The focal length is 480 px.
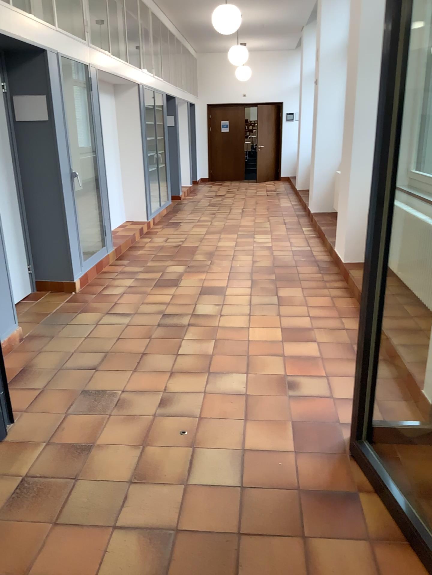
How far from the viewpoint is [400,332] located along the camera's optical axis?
11.2 ft

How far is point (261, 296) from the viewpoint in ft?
14.6

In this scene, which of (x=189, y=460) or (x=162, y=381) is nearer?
(x=189, y=460)

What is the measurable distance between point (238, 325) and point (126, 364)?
1.01 metres

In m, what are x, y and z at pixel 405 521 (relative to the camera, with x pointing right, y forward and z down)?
(0.71, 1.78, 0.90)

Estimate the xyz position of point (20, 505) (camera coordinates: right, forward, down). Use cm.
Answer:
(-82, 201, 94)

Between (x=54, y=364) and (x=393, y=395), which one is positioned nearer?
(x=393, y=395)

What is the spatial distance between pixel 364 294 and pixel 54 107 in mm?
3355

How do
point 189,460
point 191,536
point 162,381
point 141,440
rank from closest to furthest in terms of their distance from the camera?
point 191,536 → point 189,460 → point 141,440 → point 162,381

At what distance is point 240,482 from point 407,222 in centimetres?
291

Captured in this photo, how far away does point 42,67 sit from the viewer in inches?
161

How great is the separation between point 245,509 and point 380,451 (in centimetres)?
77

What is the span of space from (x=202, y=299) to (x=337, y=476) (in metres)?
2.48

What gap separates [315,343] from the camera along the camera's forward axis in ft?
11.4

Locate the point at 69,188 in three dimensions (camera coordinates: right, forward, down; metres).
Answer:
(-1.36, 4.49, -0.87)

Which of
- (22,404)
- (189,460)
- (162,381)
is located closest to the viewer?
(189,460)

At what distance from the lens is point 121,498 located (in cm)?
203

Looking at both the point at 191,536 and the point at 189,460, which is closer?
the point at 191,536

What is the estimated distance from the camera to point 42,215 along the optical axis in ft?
14.7

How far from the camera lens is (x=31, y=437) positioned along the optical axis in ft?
7.99

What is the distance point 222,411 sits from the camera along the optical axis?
2.66 metres

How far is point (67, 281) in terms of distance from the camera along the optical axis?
4.70 m

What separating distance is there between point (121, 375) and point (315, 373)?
4.07 feet
